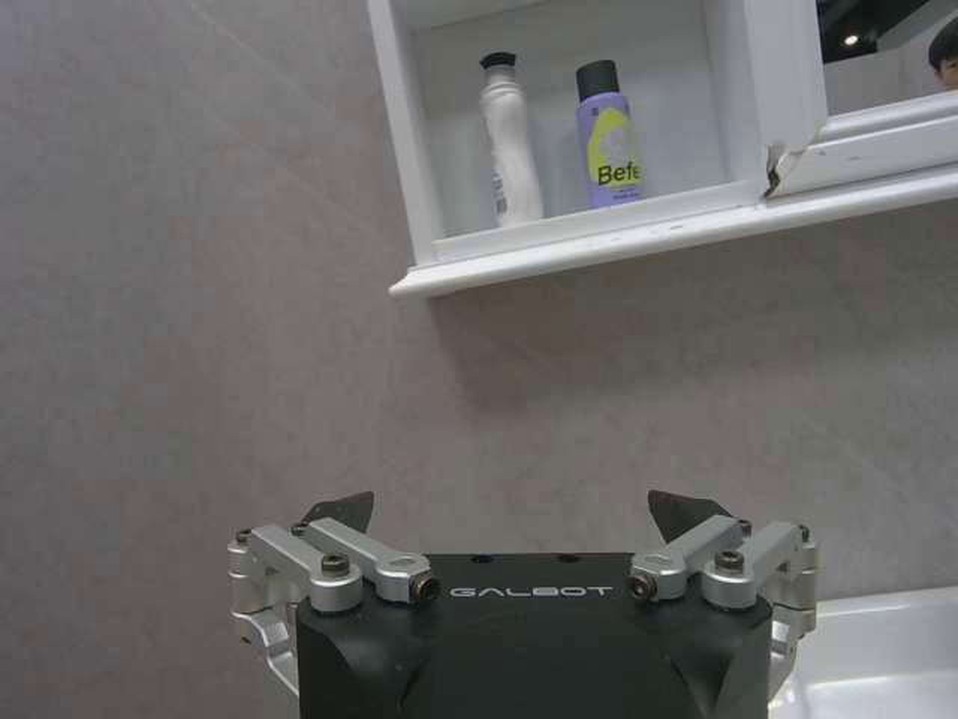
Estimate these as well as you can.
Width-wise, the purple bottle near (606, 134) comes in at 0.043m.
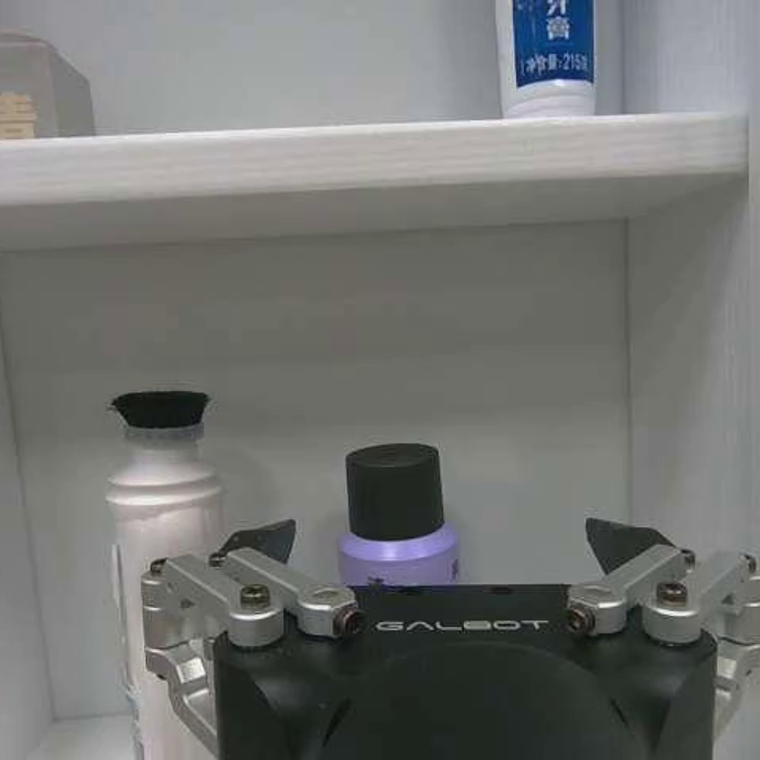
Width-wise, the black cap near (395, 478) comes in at 0.032m.
